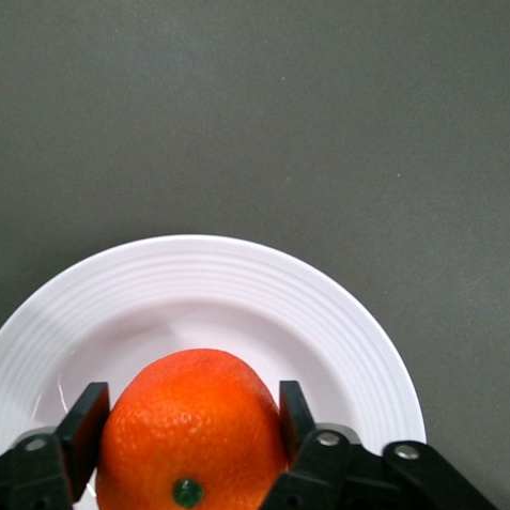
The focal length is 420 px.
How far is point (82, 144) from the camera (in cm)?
21.7
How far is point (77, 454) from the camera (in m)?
0.123
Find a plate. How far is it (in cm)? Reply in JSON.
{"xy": [145, 299], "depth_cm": 19.2}
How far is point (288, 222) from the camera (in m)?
0.218
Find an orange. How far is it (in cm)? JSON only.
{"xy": [190, 435], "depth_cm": 12.2}
